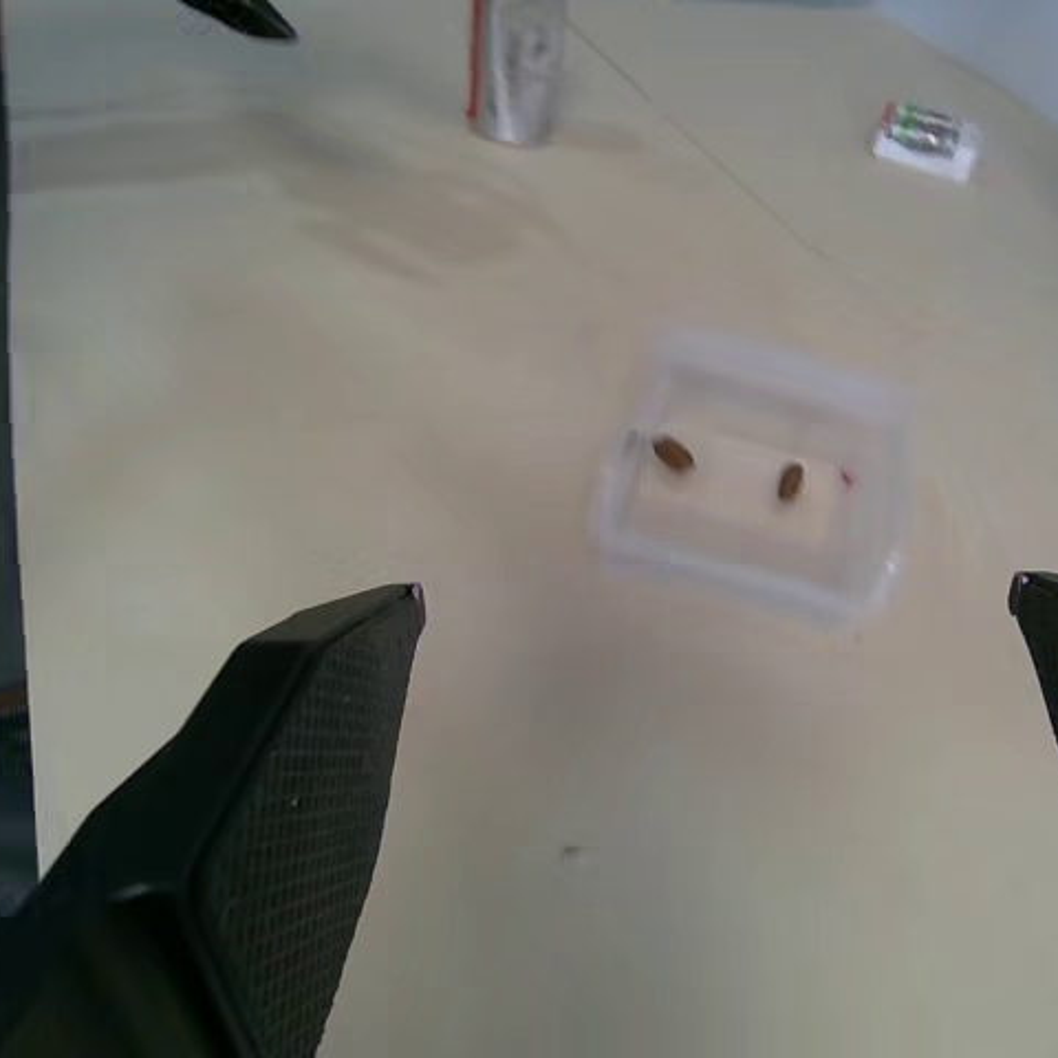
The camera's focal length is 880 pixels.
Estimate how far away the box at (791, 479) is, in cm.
35.1
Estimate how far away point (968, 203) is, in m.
0.59
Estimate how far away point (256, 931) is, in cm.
6.1
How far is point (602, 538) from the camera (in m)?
0.31
